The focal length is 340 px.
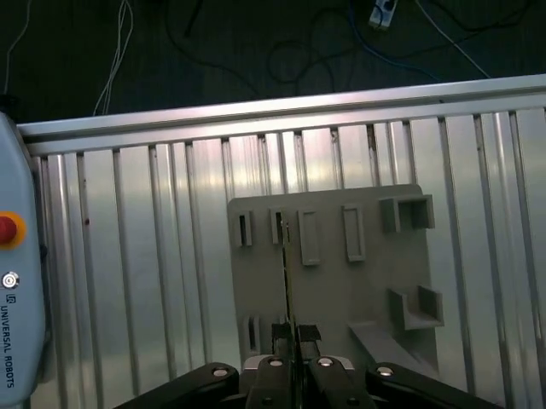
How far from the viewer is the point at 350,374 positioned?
0.104 meters

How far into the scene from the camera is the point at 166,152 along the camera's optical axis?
0.367 m

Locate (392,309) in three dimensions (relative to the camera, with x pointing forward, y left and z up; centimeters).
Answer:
(34.6, -12.5, -10.3)

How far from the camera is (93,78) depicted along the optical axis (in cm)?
120.8

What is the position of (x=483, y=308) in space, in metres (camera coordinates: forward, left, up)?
(0.361, -0.229, -0.107)

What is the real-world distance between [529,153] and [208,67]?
107.2cm

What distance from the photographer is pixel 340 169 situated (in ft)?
1.211

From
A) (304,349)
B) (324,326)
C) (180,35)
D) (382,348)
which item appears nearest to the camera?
(304,349)

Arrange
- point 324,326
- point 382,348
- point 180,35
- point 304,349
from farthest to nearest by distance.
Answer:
point 180,35 → point 324,326 → point 382,348 → point 304,349

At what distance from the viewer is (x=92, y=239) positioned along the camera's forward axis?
0.364 m

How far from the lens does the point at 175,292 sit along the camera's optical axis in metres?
0.362

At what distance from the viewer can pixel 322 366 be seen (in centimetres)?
10.8

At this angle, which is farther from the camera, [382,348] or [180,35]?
[180,35]

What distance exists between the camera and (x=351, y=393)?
0.089 meters

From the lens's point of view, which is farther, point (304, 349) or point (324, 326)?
point (324, 326)

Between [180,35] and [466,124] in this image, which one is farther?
[180,35]

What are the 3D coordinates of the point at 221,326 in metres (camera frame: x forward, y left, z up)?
(0.361, 0.054, -0.126)

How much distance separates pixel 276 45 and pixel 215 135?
0.979 m

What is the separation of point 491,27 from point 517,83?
1.145 metres

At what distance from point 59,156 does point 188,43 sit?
0.997m

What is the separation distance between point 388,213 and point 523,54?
52.39 inches

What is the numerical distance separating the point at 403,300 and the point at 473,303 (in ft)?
0.339

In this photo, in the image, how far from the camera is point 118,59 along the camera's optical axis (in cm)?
120.8
